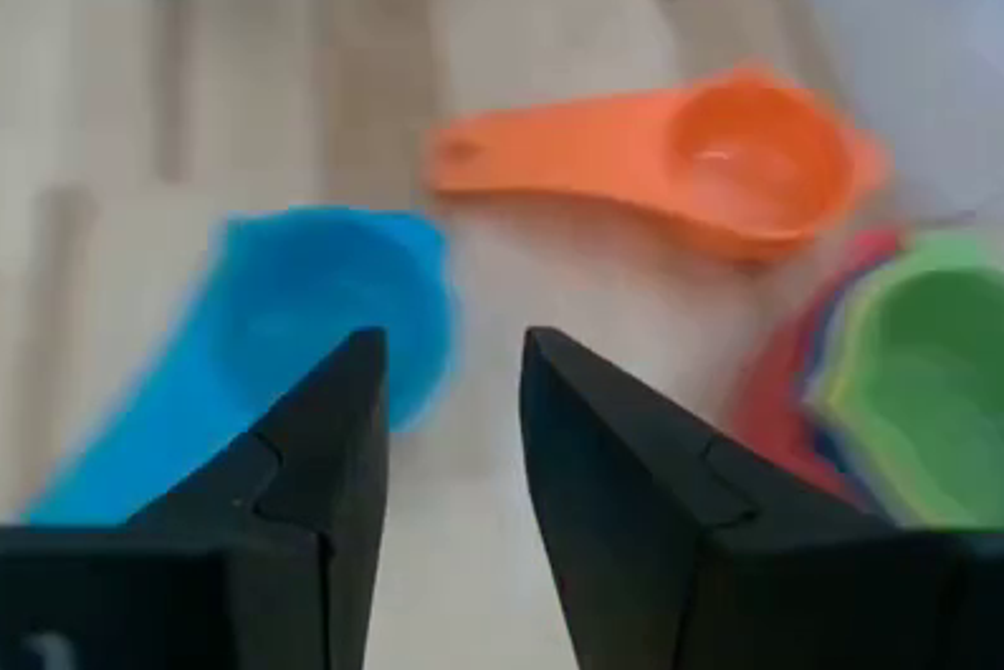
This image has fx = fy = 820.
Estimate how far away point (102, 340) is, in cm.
24.6
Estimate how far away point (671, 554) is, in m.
0.06
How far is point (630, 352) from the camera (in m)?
0.26
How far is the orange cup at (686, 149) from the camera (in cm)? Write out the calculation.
Actual size ~ 11.5 cm
Endpoints: (511, 109), (871, 191)
Size in the image = sqrt((871 - 511)**2 + (191 - 109)**2) = 369 px
Distance from the camera = focal length * actual size / size in the image = 820 * 11.5 / 369 = 25.6 cm
